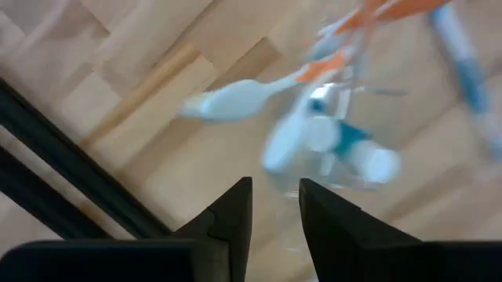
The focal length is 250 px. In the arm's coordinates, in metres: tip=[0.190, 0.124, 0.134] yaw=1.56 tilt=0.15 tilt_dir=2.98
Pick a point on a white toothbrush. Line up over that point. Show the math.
White toothbrush: pixel (227, 104)
Spot straight below the gripper: (261, 134)
Gap right in the picture ≈ -0.031 m
Gap up in the picture ≈ 0.030 m
Picture right, in the arm's axes = (cos(yaw), sin(yaw)) = (cos(1.56), sin(1.56)) = (0.011, 1.000)
Picture up, in the arm's axes = (-sin(yaw), cos(yaw)) = (-1.000, 0.011)
Move = gap right * picture right + gap up * picture up = -0.031 * (0.011, 1.000) + 0.030 * (-1.000, 0.011) = (-0.030, -0.031) m
Goal = tip + move = (0.190, 0.124) + (-0.030, -0.031) = (0.160, 0.093) m
Length of the move = sqrt((-0.030)^2 + (-0.031)^2) = 0.043 m
Lined up before moving (within 0.02 m)? 0.043 >= 0.02, so no
